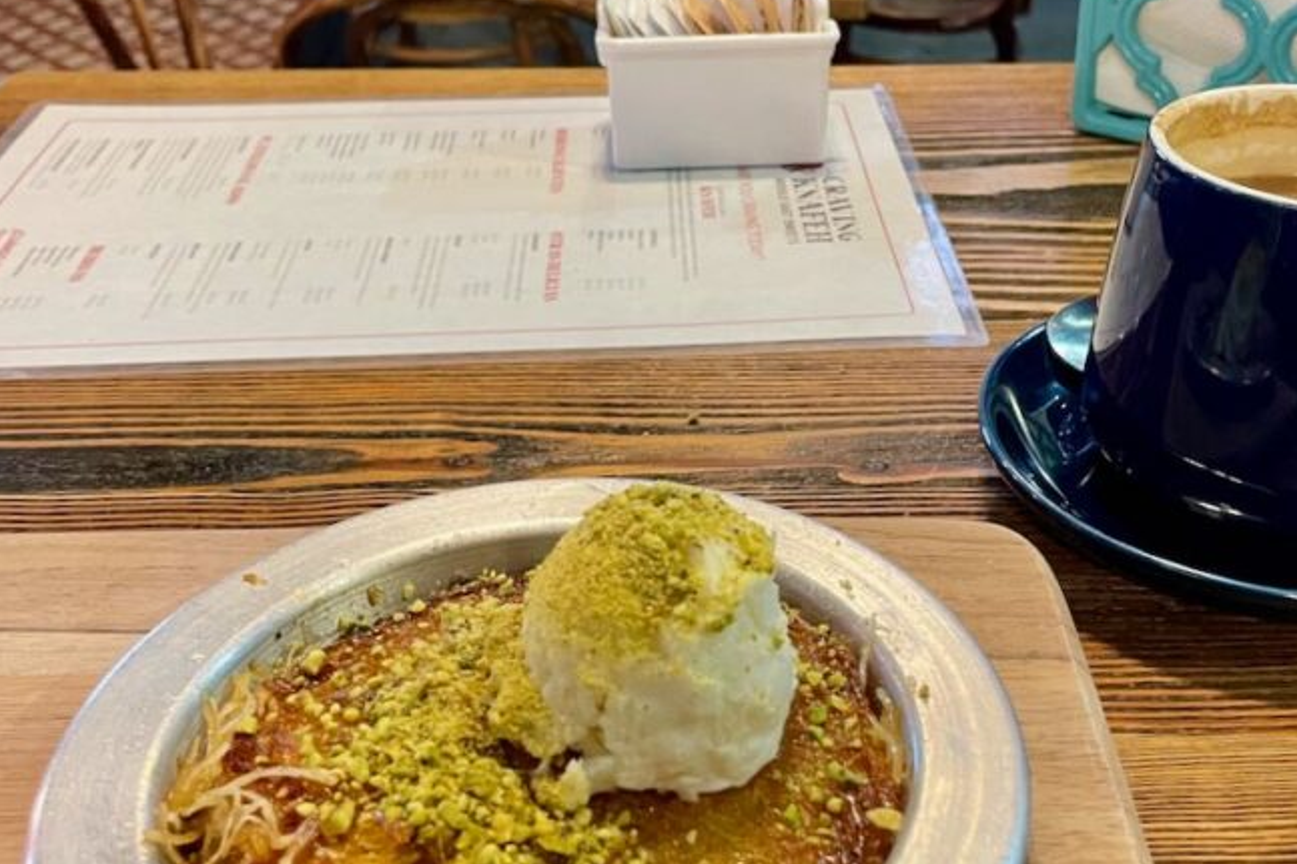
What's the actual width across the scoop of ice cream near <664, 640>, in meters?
Around 0.047 meters, I'd say.
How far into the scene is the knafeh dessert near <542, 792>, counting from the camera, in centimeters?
Somewhere near 39.1 centimeters.
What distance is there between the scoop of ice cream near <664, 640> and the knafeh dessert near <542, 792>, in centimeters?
4.1 centimeters or so.
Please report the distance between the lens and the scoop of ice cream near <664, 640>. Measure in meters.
The camera is 0.376 meters from the scoop of ice cream near <664, 640>.
